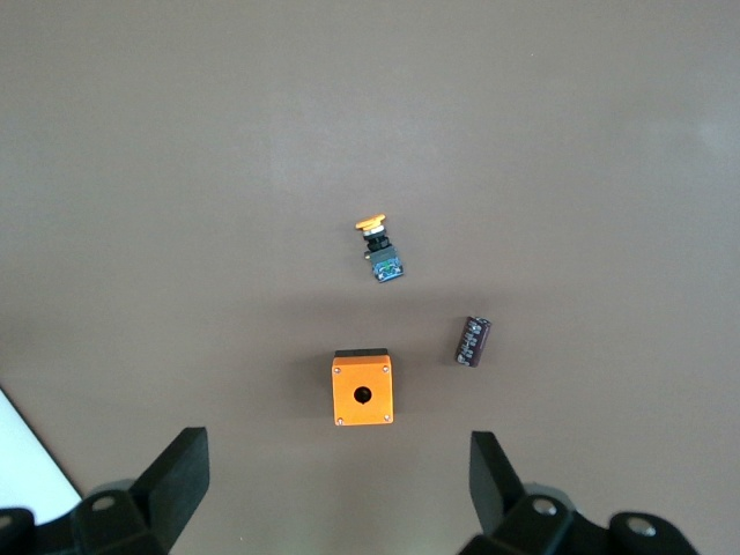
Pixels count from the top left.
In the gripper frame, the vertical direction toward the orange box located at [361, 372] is down.
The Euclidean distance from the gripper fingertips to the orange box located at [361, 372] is 0.381 m.
